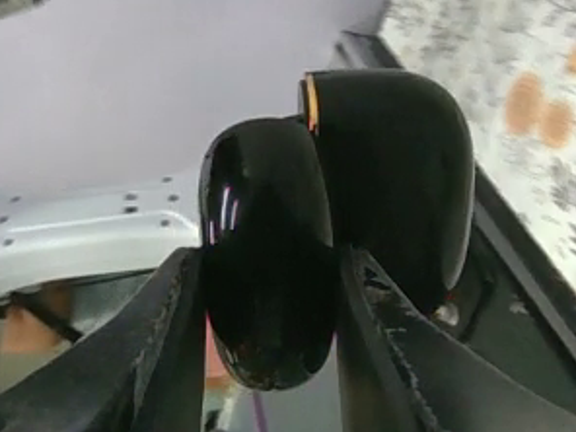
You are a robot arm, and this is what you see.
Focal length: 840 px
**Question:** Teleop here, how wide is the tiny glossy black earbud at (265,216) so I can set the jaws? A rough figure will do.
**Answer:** about 2cm

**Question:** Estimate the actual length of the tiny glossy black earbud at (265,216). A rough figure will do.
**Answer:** about 4cm

